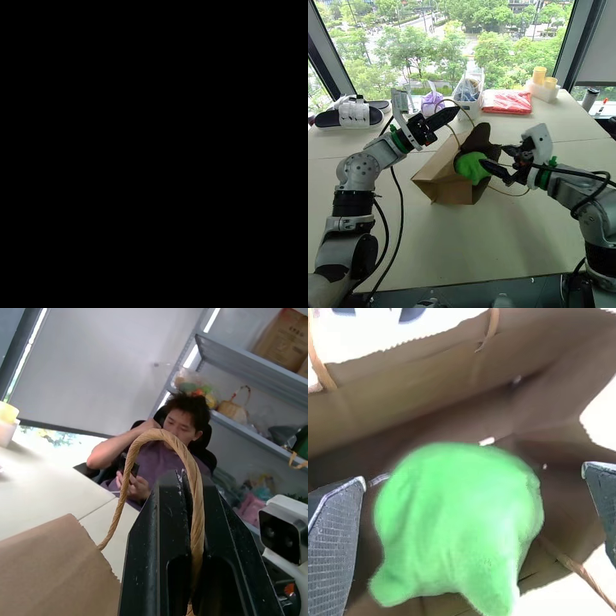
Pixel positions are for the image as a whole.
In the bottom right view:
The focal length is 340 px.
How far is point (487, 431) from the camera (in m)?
0.264
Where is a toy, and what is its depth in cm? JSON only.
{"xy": [458, 522], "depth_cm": 15.0}
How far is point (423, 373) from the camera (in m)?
0.165
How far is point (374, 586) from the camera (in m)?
0.155
